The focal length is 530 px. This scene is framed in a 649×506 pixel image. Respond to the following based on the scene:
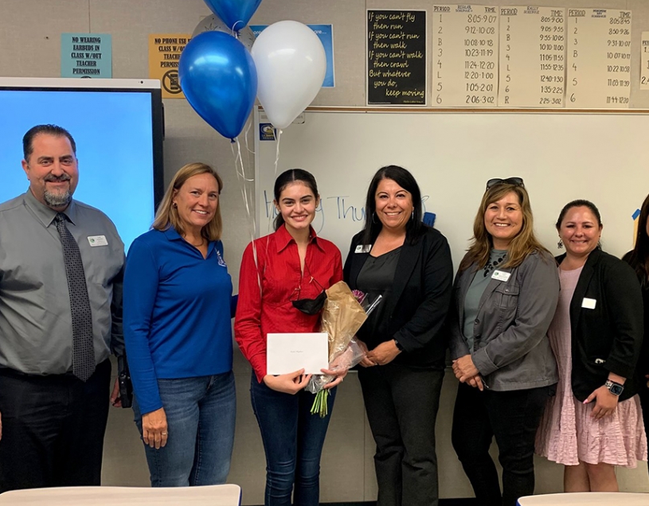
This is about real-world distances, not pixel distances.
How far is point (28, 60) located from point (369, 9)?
5.22ft

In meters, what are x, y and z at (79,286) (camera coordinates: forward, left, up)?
(1.89, 0.87, -0.12)

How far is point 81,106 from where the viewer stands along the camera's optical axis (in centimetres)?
225

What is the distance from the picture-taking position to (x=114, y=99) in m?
2.25

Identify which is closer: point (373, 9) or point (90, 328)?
point (90, 328)

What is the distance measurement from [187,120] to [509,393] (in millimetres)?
1867

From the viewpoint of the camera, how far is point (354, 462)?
2.60 meters

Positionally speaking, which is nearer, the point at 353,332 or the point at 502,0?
the point at 353,332

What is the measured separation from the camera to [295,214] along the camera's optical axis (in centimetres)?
195

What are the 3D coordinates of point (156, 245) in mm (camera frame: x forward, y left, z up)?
(1873, 591, 28)

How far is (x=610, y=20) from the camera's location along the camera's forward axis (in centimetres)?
249

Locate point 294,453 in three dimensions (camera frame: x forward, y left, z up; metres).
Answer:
(2.02, 0.11, -0.76)

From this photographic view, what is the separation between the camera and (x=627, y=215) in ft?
8.30

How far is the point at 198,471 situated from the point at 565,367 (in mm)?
1541

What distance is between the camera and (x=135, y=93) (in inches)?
88.6

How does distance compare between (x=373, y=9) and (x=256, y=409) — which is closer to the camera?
(x=256, y=409)

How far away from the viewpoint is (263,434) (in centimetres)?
203

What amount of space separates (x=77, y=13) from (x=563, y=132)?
7.71ft

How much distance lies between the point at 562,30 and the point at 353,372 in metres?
1.95

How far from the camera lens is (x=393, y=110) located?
248cm

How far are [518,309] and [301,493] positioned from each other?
1.11m
